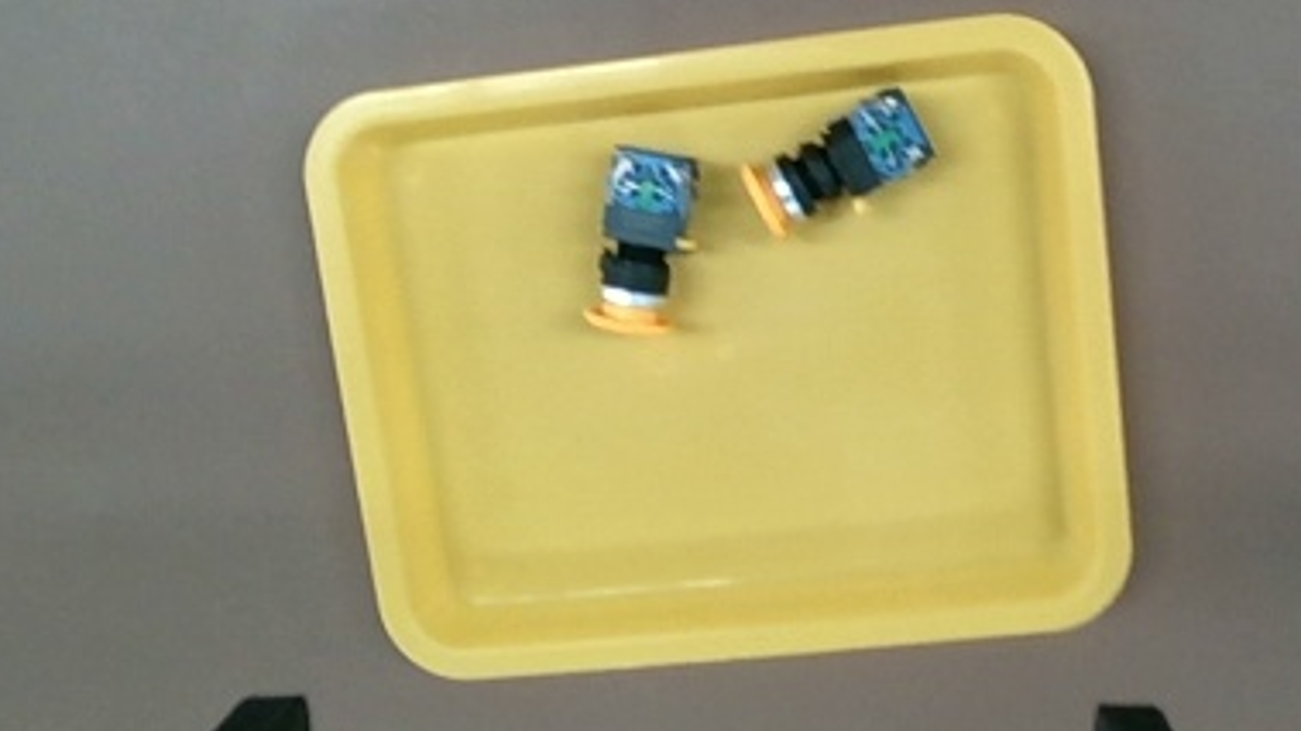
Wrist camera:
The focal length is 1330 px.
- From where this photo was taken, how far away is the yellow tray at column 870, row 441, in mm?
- 595 millimeters.
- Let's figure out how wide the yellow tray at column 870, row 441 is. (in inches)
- 13.1 inches.
